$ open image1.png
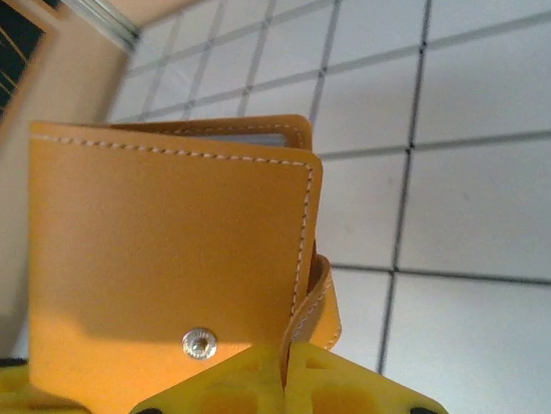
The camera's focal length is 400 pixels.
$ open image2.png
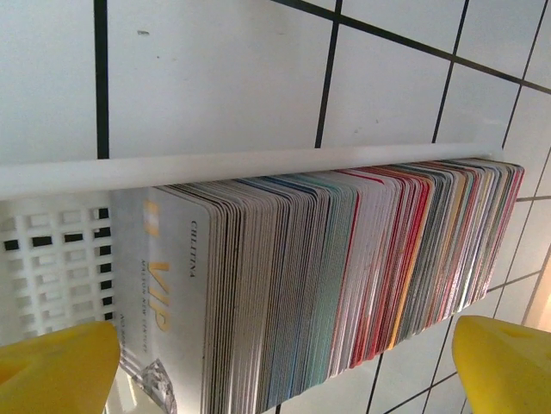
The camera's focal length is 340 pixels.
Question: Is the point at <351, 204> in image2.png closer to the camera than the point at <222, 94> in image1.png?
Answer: Yes.

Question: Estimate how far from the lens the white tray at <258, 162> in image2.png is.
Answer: About 11.2cm.

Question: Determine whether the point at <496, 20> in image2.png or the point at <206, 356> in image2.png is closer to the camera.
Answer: The point at <206, 356> in image2.png.

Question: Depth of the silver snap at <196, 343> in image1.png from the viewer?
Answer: About 9.9cm.

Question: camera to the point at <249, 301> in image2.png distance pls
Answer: About 10.5cm.

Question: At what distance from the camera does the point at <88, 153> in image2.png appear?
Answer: About 11.9cm.

